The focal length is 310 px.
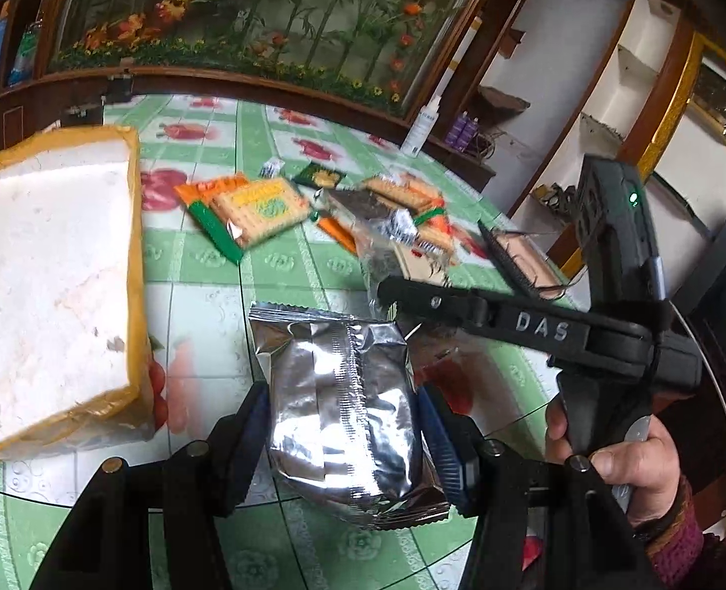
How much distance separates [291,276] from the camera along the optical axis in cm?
22.1

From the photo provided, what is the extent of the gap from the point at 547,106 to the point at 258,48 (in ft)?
4.938

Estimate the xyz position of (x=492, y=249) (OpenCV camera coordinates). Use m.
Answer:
(0.188, -0.067, 0.417)

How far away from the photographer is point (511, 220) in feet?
4.403

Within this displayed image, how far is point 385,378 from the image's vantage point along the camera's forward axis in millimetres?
113

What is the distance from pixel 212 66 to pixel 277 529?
1.414 metres

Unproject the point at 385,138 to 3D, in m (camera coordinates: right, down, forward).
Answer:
(0.121, -0.783, 1.406)

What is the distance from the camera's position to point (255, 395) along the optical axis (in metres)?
0.101

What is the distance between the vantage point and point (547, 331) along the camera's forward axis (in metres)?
0.099

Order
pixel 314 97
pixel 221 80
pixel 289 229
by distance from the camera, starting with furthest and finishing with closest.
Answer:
pixel 314 97 → pixel 221 80 → pixel 289 229

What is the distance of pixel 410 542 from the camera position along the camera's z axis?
4.60 inches

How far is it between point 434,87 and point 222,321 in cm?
161.5

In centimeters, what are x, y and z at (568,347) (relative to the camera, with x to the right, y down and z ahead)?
(7.6, 1.9, 9.4)

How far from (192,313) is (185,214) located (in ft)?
0.356

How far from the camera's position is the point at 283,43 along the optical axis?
0.952 meters

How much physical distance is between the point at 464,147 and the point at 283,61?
101.5 cm

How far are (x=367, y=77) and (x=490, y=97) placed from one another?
68.2 cm

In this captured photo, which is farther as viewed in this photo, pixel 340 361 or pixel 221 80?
pixel 221 80

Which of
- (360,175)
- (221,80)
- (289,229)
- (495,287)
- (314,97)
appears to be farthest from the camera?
(314,97)

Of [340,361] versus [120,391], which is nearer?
[120,391]

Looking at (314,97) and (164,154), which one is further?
(314,97)

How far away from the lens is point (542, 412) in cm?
23.5

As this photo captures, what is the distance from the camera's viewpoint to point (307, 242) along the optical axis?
25.9cm
